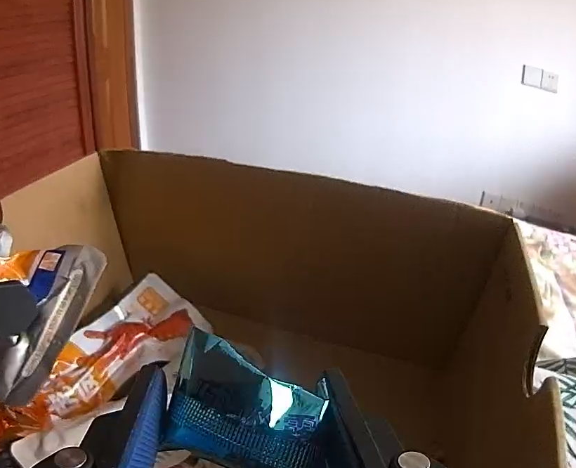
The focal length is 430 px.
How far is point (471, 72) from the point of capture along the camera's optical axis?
1630 millimetres

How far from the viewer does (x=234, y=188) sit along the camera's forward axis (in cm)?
28.8

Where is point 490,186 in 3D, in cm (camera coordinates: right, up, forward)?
(92.5, 22.6, 181.4)

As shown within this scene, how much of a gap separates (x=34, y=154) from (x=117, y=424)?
43.44 inches

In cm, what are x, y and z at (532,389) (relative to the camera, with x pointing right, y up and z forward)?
(9.3, -5.5, 13.6)

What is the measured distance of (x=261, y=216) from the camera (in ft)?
0.952

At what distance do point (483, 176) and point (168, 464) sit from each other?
191.1cm

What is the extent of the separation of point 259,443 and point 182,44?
7.167 ft

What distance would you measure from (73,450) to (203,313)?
265mm

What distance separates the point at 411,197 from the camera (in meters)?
0.250

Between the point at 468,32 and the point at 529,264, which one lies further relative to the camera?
the point at 468,32

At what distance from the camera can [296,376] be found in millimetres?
281

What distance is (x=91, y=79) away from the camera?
1.101m

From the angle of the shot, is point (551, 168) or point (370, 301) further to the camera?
point (551, 168)

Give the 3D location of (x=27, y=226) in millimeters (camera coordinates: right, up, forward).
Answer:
(-172, 7, 250)

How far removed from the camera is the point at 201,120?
212.6 centimetres

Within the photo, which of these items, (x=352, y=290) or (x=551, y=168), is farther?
(x=551, y=168)

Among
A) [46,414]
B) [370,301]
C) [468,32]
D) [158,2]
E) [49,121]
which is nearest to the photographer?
[46,414]

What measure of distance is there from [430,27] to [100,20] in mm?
1276

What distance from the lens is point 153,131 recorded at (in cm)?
224.4

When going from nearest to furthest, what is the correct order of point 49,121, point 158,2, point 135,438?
point 135,438
point 49,121
point 158,2

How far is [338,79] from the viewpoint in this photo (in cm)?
183.2

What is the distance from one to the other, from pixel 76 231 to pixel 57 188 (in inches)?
1.46
